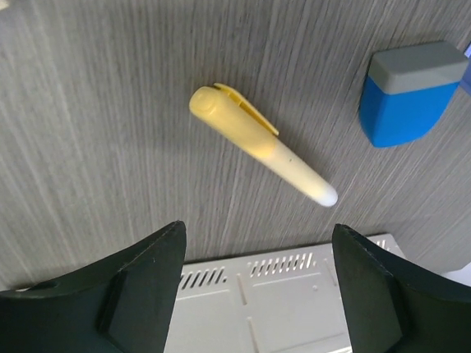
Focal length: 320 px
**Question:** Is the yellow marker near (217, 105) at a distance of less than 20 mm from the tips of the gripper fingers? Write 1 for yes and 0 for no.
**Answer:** 0

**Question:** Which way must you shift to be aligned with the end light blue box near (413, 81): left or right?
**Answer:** right

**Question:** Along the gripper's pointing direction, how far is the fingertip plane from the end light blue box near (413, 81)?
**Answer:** I'd say 5.3 cm.

